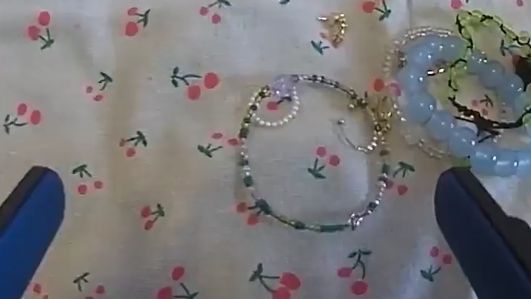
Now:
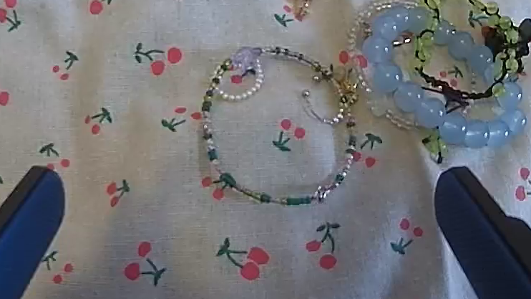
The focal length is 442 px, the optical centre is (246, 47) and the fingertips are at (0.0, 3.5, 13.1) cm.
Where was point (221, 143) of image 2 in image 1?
[256, 170]
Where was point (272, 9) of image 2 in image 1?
[308, 36]
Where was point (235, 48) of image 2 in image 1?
[271, 74]
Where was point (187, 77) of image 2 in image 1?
[223, 102]
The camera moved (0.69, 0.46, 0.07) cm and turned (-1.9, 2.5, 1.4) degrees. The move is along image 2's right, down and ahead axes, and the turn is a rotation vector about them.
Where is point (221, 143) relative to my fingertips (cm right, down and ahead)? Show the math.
In image 1: (256, 170)
Lens distortion: small
Without the rotation = (256, 170) rotated by (1.9, -2.5, -1.4) degrees = (240, 154)
Shift in x = 240 - 221 = 19 px
Pixels from centre = 240 - 246 = -6 px
Depth = (focal length * move right - pixels from centre * move ahead) / shift = (442 * 0.69 - (-6) * 0.07) / 19 = (304.98 - (-0.42)) / 19 = 305.4 / 19 = 16.1 cm
Right of the camera = (x - centre x) * depth / focal length = (221 - 246) * 16.1 / 442 = -0.9 cm
Down from the camera = (y - centre y) * depth / focal length = (143 - 47) * 16.1 / 442 = 3.5 cm
From the fingertips = (right, down, depth) - fingertips = (-0.9, 3.5, 16.1) - (0.0, 3.5, 13.1) = (-0.9, 0.0, 3.0) cm
Between the fingers? no
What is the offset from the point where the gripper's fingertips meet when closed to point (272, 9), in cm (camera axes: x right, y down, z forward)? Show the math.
In image 1: (308, 36)
Lens distortion: small
Without the rotation = (308, 36) rotated by (1.9, -2.5, -1.4) degrees = (288, 20)
Shift in x = 288 - 272 = 16 px
Pixels from centre = 288 - 246 = 42 px
Depth = (focal length * move right - pixels from centre * move ahead) / shift = (442 * 0.69 - 42 * 0.07) / 16 = (304.98 - 2.94) / 16 = 302.04 / 16 = 18.9 cm
Right of the camera = (x - centre x) * depth / focal length = (272 - 246) * 18.9 / 442 = 1.1 cm
Down from the camera = (y - centre y) * depth / focal length = (9 - 47) * 18.9 / 442 = -1.6 cm
From the fingertips = (right, down, depth) - fingertips = (1.1, -1.6, 18.9) - (0.0, 3.5, 13.1) = (1.1, -5.1, 5.8) cm
Between the fingers? no
